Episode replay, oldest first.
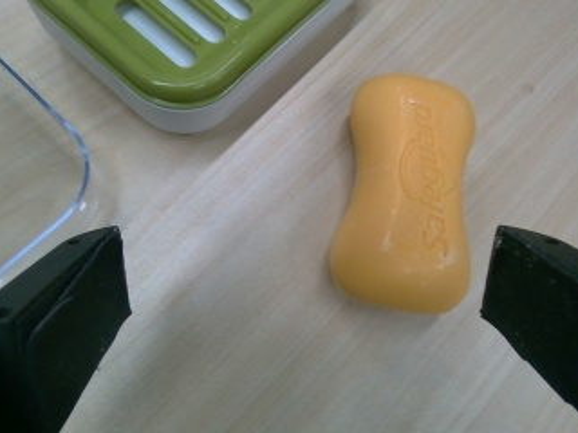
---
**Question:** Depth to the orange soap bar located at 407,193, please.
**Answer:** Around 13.8 cm.

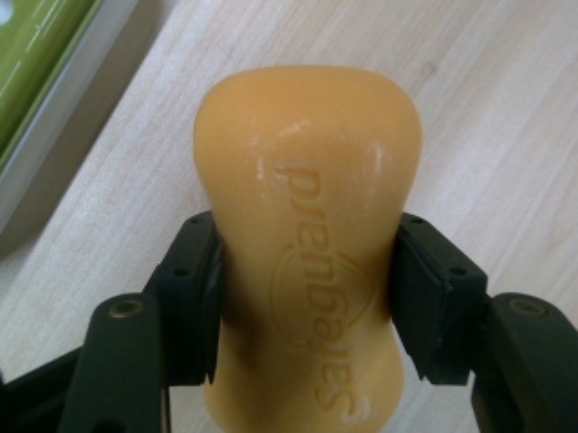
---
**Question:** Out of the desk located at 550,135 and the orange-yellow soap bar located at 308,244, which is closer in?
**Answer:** The orange-yellow soap bar.

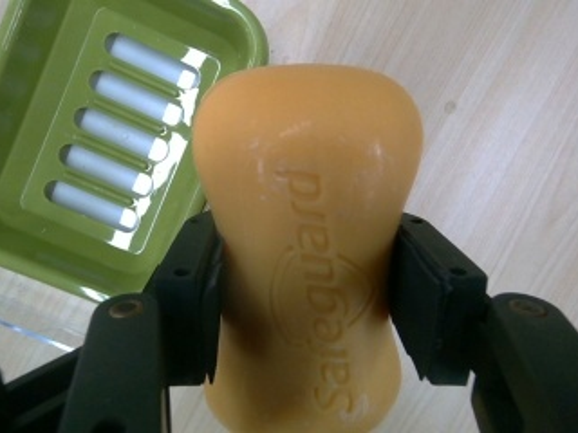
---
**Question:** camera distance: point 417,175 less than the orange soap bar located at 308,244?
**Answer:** No.

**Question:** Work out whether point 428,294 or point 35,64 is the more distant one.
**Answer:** Point 35,64.

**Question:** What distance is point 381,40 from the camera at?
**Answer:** Around 19.1 cm.

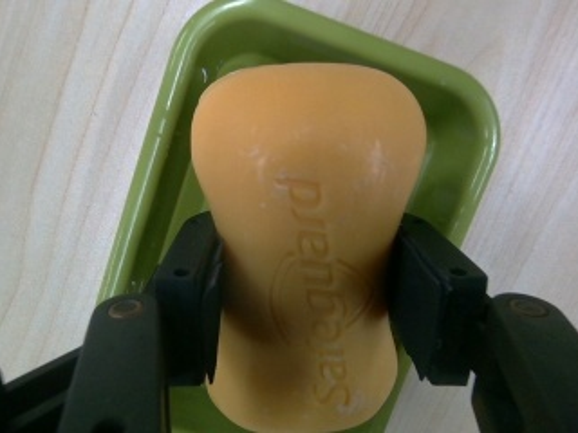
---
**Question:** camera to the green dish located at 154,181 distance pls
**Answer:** Around 10.3 cm.

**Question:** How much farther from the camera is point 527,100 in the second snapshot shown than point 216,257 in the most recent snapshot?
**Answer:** 7.2 cm.

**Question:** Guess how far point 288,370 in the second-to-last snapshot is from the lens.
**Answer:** Around 8.1 cm.

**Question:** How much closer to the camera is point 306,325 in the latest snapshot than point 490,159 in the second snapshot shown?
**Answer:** 7.2 cm.

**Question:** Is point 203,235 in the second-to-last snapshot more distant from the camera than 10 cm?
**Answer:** No.

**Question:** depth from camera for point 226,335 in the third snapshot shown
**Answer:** Around 8.7 cm.

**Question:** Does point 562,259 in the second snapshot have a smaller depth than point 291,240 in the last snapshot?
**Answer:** No.

